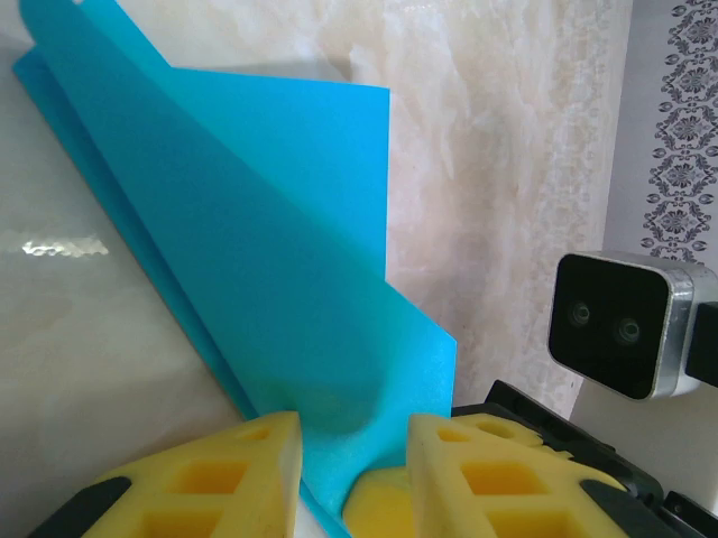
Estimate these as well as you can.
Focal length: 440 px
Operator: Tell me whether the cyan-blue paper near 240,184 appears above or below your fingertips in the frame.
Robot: above
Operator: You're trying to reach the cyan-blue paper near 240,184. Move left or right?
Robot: left
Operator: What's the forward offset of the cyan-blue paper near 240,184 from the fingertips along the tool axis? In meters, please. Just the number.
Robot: 0.006
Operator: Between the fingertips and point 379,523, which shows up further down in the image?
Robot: point 379,523
